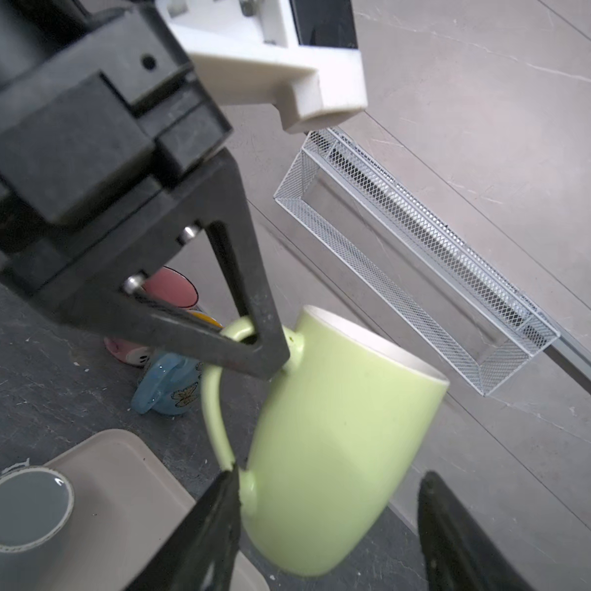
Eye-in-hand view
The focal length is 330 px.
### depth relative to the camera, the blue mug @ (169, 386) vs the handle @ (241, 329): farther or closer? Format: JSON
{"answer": "farther"}

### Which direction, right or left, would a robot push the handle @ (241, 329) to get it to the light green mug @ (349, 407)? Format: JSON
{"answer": "right"}

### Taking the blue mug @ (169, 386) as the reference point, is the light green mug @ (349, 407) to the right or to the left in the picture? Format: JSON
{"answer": "right"}

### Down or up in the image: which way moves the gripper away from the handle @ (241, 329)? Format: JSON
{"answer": "down"}

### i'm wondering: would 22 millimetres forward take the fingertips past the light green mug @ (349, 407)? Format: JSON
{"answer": false}

